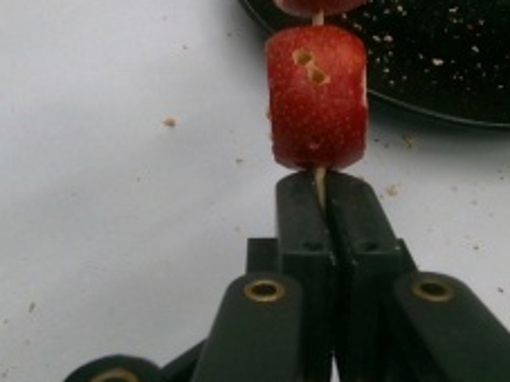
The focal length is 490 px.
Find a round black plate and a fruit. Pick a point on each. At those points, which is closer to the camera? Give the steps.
Round black plate: at (499, 32), depth ≈ 24.5 cm
Fruit: at (313, 52), depth ≈ 8.4 cm
Depths: 8.4 < 24.5
Answer: fruit
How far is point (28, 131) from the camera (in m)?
0.180
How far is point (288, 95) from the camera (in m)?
0.087
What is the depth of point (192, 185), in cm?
17.4
